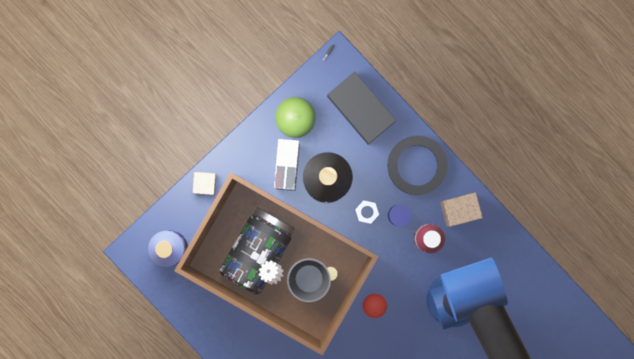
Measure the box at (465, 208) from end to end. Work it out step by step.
True size ~ 6.6 cm
Opposite edges: (444, 214), (478, 205)
Size in pixels = sqrt((478 - 444)**2 + (214 - 205)**2) = 35 px
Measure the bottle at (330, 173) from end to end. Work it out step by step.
True size ~ 8.8 cm
Opposite edges: (309, 195), (344, 159)
Size in pixels = sqrt((344 - 309)**2 + (195 - 159)**2) = 50 px
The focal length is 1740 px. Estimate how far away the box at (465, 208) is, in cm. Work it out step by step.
Distance = focal length * true size / size in pixels = 1740 * 6.6 / 35 = 328.1 cm
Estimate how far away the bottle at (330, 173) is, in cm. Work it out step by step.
Distance = focal length * true size / size in pixels = 1740 * 8.8 / 50 = 306.2 cm
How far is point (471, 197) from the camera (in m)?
3.185
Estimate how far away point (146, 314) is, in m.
3.882
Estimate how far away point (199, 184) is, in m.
3.241
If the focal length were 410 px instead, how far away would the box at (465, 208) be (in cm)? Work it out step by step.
Distance = focal length * true size / size in pixels = 410 * 6.6 / 35 = 77.3 cm
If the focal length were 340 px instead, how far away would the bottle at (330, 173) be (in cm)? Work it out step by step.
Distance = focal length * true size / size in pixels = 340 * 8.8 / 50 = 59.8 cm
